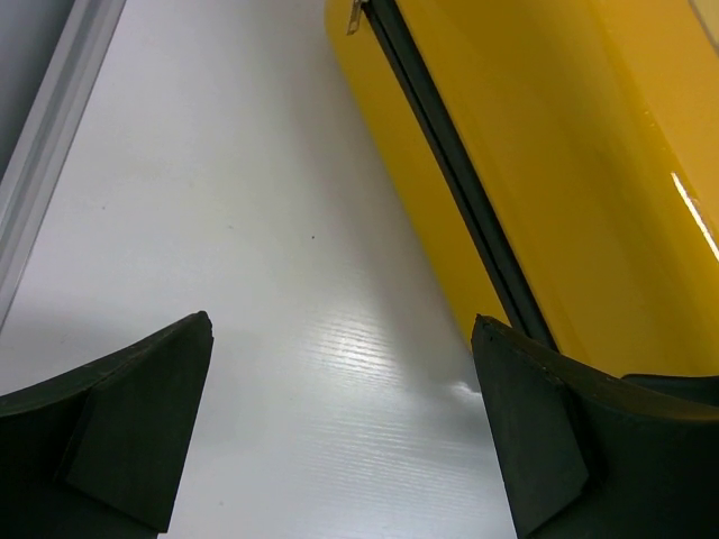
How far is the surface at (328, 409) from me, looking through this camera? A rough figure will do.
The depth is 14 in.
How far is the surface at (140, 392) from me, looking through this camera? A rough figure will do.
The depth is 4 in.
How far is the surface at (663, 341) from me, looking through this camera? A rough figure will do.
The depth is 8 in.
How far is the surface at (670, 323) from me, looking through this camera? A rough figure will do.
The depth is 8 in.
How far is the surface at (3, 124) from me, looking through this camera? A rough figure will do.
The depth is 13 in.
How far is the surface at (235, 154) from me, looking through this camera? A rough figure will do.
The depth is 14 in.
